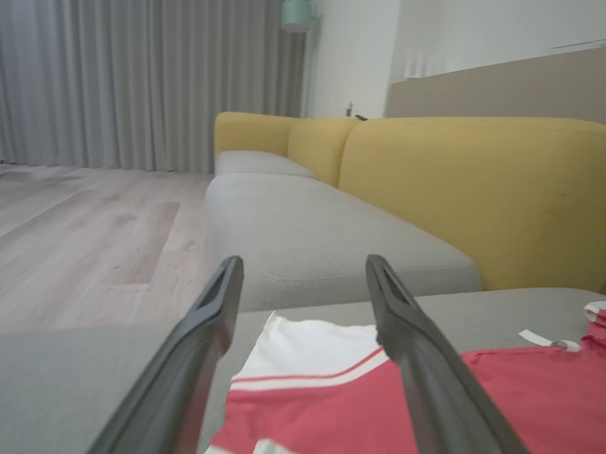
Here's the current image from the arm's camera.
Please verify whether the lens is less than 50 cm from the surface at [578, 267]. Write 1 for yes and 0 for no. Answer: 0
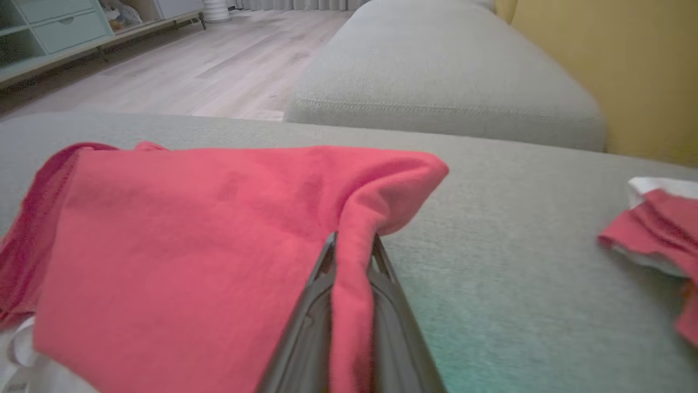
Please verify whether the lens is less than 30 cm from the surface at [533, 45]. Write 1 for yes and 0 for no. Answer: 0
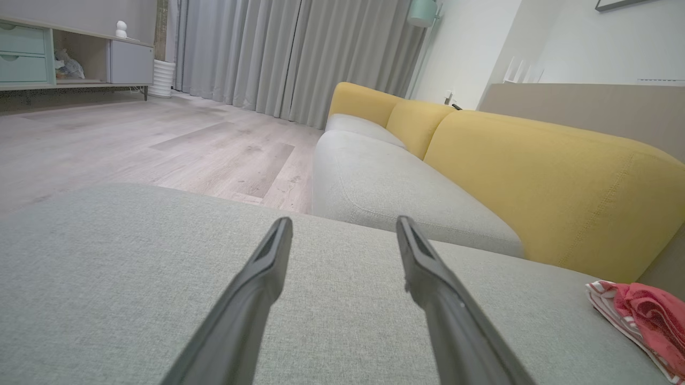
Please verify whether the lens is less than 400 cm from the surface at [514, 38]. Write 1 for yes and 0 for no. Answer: 1
